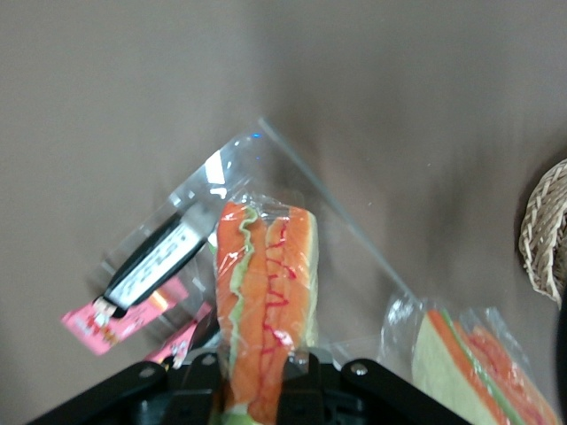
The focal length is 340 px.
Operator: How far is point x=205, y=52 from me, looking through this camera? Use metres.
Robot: 0.33 m.
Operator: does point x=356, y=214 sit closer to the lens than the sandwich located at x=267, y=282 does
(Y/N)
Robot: N
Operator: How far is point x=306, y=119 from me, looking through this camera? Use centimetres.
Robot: Looks like 35 cm.
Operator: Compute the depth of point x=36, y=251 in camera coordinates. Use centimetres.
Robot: Point x=36, y=251 sits about 38 cm away.
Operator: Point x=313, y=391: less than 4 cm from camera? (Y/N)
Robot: N
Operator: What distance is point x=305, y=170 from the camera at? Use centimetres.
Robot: It's 36 cm away.
